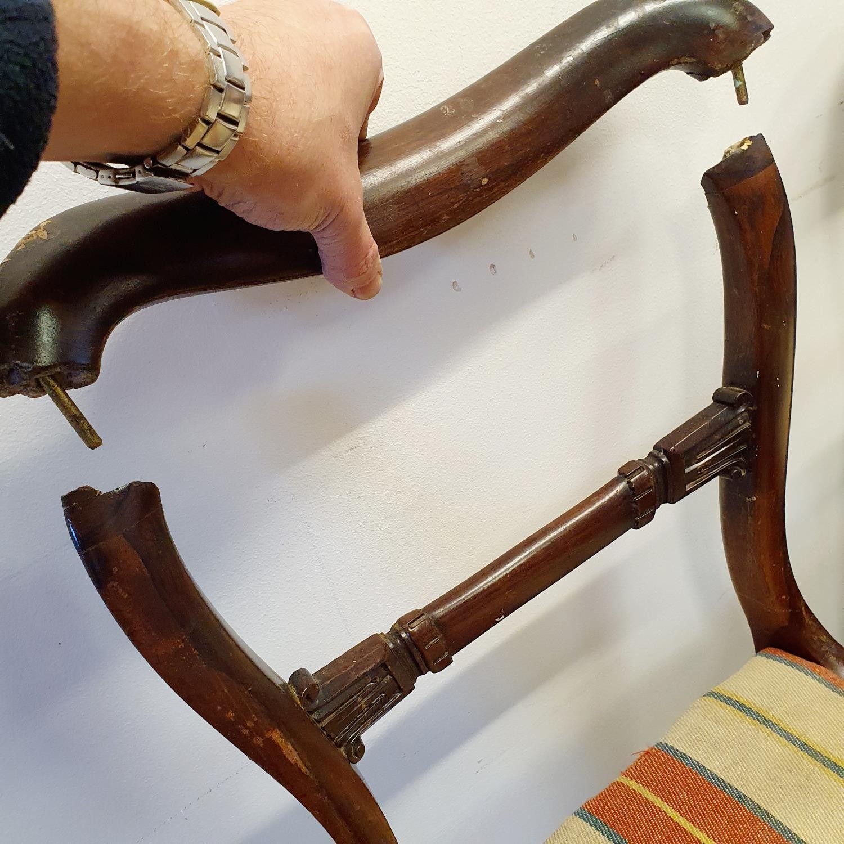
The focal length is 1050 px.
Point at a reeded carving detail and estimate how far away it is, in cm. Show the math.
Position in the image: (369, 679)
Endpoints: (315, 722), (437, 629)
Size in pixels = √((437 - 315)² + (722 - 629)²) = 153 px
Actual size ≈ 8.3 cm
Depth = focal length · actual size / size in pixels = 1050 · 8.3 / 153 = 57.0 cm
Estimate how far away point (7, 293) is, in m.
0.472
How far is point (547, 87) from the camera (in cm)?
57.7
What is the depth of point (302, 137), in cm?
47.2
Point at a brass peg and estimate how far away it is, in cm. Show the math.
Position in the image: (70, 411)
Endpoints: (41, 376), (99, 447)
Size in pixels = √((99 - 41)² + (447 - 376)²) = 92 px
Actual size ≈ 4.1 cm
Depth = focal length · actual size / size in pixels = 1050 · 4.1 / 92 = 46.8 cm
